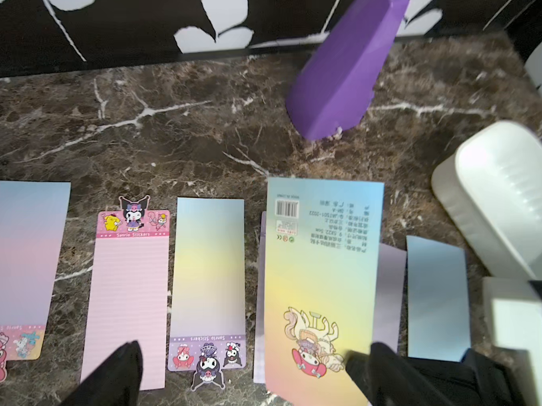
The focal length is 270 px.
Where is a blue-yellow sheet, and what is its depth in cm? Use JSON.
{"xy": [209, 269], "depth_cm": 36.3}
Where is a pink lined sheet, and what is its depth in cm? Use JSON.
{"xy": [128, 302], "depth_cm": 33.9}
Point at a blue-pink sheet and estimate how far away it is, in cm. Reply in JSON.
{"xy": [15, 260], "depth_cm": 33.8}
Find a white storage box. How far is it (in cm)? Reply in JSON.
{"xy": [518, 207], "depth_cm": 45.1}
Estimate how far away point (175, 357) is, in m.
0.33
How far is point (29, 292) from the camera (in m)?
0.33
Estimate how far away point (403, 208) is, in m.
0.42
